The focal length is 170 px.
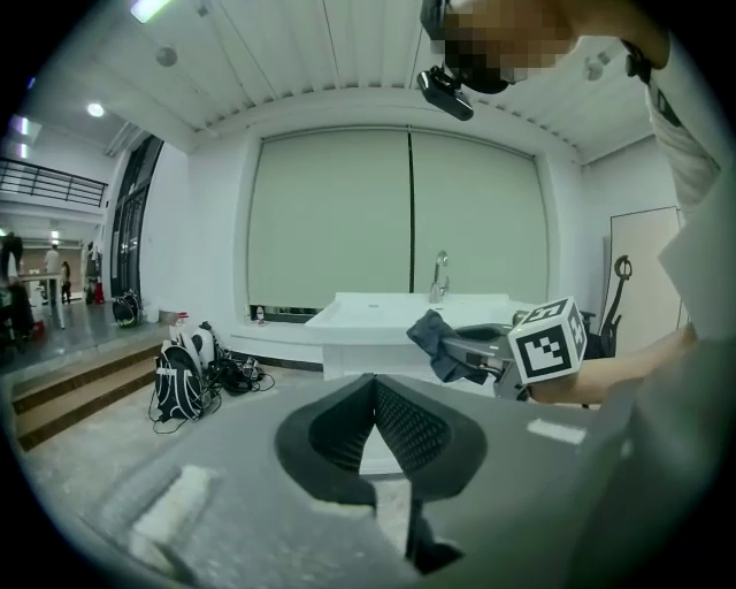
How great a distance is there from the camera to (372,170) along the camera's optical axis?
148.7 centimetres

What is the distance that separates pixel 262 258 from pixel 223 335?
0.925 m

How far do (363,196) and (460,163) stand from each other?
109.0 cm

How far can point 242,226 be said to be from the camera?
1.485 metres

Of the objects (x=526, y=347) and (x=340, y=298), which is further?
(x=340, y=298)

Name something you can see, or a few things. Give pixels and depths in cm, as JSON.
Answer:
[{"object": "cloth", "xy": [435, 342], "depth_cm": 26.0}, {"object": "vanity", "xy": [369, 327], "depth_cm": 39.5}]

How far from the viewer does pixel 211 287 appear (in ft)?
4.758

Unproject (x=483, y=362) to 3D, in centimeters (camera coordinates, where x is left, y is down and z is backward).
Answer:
(-16.2, 10.4, -21.2)

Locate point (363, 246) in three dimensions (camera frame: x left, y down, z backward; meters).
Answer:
(0.057, -0.396, -1.551)

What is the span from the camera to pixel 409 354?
0.439 metres

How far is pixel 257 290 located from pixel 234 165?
55.71 inches

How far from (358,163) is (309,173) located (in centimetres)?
49.2

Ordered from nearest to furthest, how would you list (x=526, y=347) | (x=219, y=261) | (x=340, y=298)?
(x=526, y=347)
(x=340, y=298)
(x=219, y=261)

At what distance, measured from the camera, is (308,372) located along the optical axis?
1481 millimetres

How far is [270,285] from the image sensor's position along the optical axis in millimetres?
1599

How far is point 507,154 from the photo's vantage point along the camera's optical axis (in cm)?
141.7

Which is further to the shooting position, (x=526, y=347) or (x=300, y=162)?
(x=300, y=162)

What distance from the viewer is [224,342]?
1480 millimetres
